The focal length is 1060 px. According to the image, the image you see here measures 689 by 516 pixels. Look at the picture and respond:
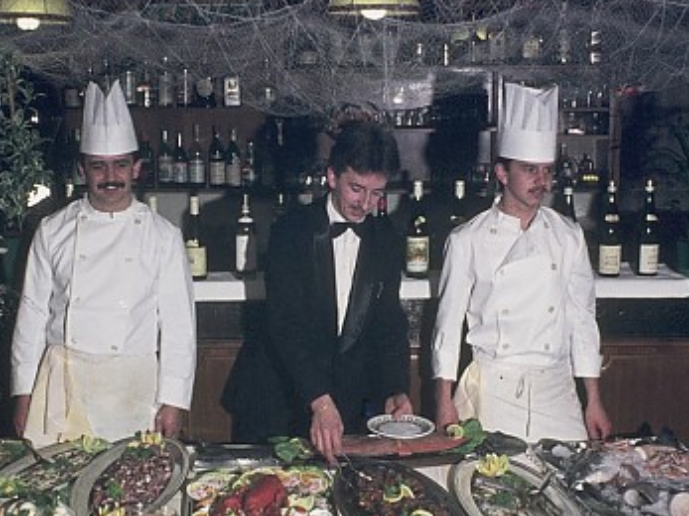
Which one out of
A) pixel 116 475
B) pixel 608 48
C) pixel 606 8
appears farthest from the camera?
pixel 608 48

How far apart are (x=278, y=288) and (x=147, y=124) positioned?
364 cm

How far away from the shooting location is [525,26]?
516 cm

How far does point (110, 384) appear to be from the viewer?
10.5ft

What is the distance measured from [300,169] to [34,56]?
90.9 inches

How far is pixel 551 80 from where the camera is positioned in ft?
21.7

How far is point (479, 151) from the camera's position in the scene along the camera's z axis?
6944mm

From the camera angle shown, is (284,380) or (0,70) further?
(0,70)

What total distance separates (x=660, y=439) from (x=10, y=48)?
124 inches

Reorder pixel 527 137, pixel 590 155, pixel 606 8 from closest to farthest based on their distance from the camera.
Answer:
pixel 527 137, pixel 606 8, pixel 590 155

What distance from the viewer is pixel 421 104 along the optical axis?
22.8ft

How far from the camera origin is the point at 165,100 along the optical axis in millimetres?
6464

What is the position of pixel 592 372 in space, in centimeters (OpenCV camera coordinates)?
(77, 35, 336)

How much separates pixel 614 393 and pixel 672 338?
324 millimetres

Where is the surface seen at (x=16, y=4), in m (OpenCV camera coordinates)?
(-1.11, -0.86, 3.52)

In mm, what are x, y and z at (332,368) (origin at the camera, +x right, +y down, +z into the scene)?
(-39, 351, 3382)

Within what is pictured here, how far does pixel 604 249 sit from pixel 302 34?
1.74 meters

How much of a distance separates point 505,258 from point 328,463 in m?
0.94

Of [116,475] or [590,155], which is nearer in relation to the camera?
[116,475]

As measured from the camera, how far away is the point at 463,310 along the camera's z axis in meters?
3.35

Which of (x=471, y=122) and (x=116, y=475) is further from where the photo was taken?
(x=471, y=122)

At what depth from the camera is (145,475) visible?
8.39ft

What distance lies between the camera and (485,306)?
3282 mm
